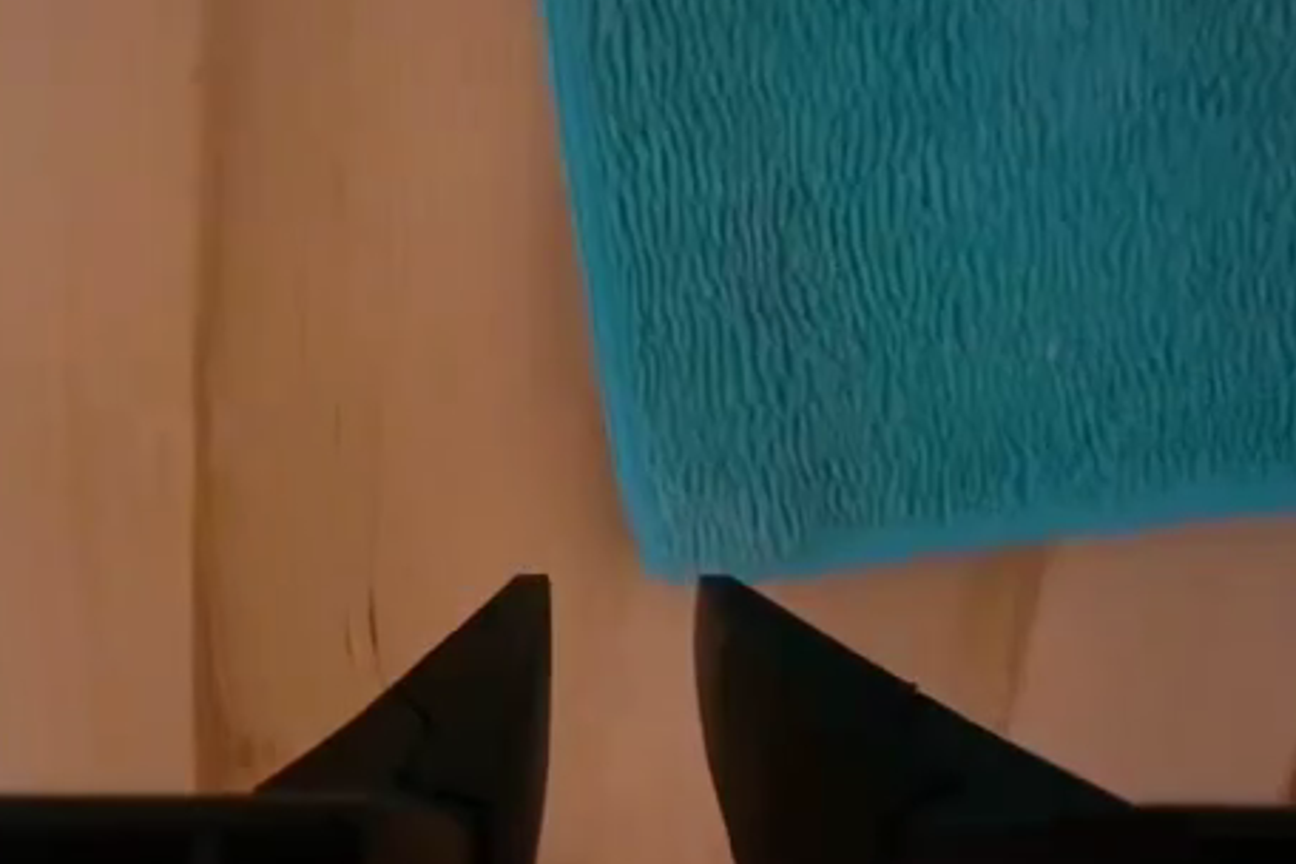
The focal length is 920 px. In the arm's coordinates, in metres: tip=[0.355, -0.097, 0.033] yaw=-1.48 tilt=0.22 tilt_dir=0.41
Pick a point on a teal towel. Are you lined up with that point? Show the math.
Teal towel: at (1018, 194)
Going straight down, the gripper lands at: (637, 556)
Gap right in the image ≈ 0.055 m
Gap up in the image ≈ 0.055 m
Image right, in the arm's axes = (cos(yaw), sin(yaw)) = (cos(-1.48), sin(-1.48)) = (0.091, -0.996)
Image up, in the arm's axes = (-sin(yaw), cos(yaw)) = (0.996, 0.091)
Move = gap right · image right + gap up · image up = 0.055 · (0.091, -0.996) + 0.055 · (0.996, 0.091) = (0.060, -0.050) m
Goal = tip + move = (0.355, -0.097) + (0.060, -0.050) = (0.415, -0.147) m
Length of the move = √(0.060² + (-0.050)²) = 0.078 m
Lined up (within 0.02 m)? 0.078 ≥ 0.02, so no
